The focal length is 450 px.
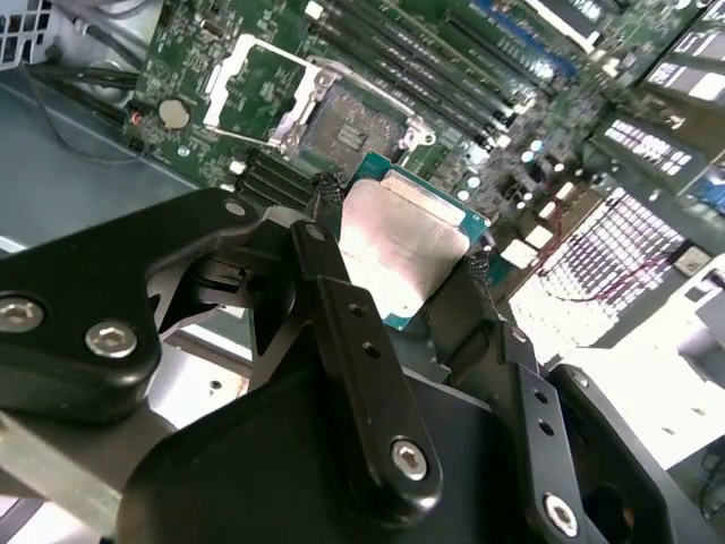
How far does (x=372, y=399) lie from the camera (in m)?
0.07

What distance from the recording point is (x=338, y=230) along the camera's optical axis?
120 mm

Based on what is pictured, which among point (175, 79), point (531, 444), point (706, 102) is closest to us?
point (531, 444)

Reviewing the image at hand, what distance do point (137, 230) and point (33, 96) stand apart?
0.998 feet

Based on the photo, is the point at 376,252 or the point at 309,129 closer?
the point at 376,252

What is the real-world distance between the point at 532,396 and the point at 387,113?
0.846ft

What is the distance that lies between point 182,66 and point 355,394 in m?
0.30

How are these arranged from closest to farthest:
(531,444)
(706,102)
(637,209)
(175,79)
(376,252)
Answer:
(531,444) < (376,252) < (706,102) < (637,209) < (175,79)

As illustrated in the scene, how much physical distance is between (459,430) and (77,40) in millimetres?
361

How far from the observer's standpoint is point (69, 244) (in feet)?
0.24

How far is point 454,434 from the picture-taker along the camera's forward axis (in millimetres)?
79

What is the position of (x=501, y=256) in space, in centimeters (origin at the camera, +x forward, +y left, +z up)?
(36.1, -11.3, 1.1)

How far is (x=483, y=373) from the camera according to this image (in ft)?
0.36

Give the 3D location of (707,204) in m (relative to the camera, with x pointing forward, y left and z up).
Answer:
(0.220, -0.172, 0.032)

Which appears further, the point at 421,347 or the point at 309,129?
the point at 421,347

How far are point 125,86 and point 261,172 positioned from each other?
0.11 metres

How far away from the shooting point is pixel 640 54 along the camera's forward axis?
0.29m

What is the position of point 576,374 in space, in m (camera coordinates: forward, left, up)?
(0.110, -0.053, -0.026)

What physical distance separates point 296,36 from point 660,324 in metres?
0.27

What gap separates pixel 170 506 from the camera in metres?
0.05

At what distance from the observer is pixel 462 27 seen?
281 mm

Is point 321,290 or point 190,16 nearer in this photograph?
point 321,290

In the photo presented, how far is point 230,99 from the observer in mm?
308
